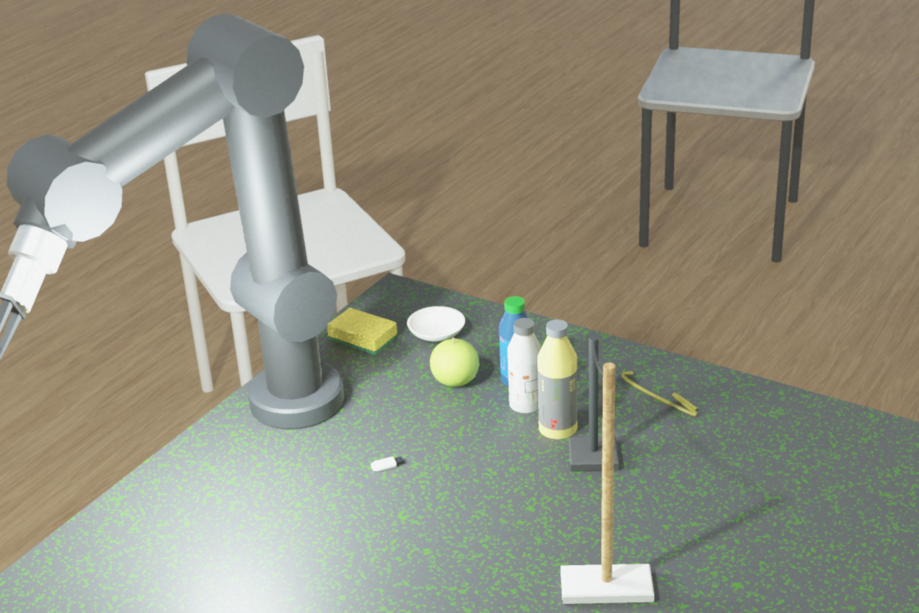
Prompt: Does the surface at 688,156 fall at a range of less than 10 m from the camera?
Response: Yes.

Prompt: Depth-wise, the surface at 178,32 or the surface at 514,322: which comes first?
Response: The surface at 514,322.

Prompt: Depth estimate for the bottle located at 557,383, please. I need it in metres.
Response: About 2.04 m.

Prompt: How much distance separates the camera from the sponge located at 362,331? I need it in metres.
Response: About 2.31 m.

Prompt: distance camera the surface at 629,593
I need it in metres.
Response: About 1.78 m.

